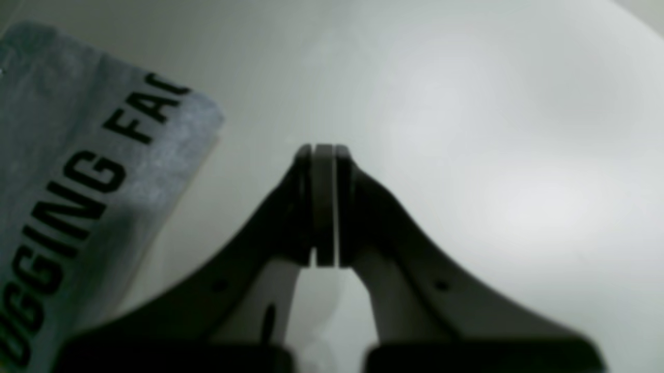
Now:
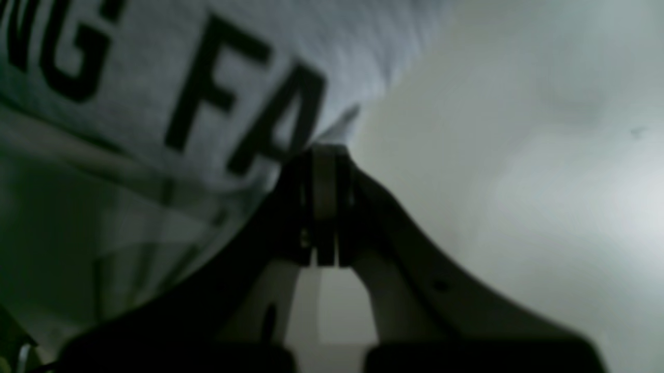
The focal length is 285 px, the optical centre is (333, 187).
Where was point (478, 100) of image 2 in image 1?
[239, 156]
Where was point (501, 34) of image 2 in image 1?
[243, 126]
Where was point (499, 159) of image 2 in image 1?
[256, 181]
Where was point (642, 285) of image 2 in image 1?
hidden
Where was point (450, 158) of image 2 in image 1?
[231, 185]
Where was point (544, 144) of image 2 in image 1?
[276, 169]
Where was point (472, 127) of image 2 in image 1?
[239, 168]
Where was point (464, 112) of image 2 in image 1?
[233, 162]
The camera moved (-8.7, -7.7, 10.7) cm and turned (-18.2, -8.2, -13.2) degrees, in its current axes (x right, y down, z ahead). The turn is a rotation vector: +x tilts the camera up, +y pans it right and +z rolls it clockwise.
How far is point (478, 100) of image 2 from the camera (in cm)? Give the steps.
Same point in image 1: (239, 156)
Lens distortion: small
Corrected for the turn = (239, 156) rotated by (18.2, 8.2, 13.2) degrees = (296, 43)
Parallax in x = 296 − 478 = -182 px
Pixels from centre = 296 − 333 = -37 px
Depth = (focal length × move right − pixels from centre × move ahead) ÷ parallax = (285 × (-8.7) − (-37) × 10.7) ÷ (-182) = (-2479.5 − (-395.9)) ÷ (-182) = -2083.6 ÷ (-182) = 11.4 cm
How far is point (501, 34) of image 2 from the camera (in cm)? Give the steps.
Same point in image 1: (243, 126)
Lens distortion: small
Corrected for the turn = (243, 126) rotated by (18.2, 8.2, 13.2) degrees = (306, 8)
Parallax in x = 306 − 501 = -195 px
Pixels from centre = 306 − 333 = -27 px
Depth = (focal length × move right − pixels from centre × move ahead) ÷ parallax = (285 × (-8.7) − (-27) × 10.7) ÷ (-195) = (-2479.5 − (-288.9)) ÷ (-195) = -2190.6 ÷ (-195) = 11.2 cm
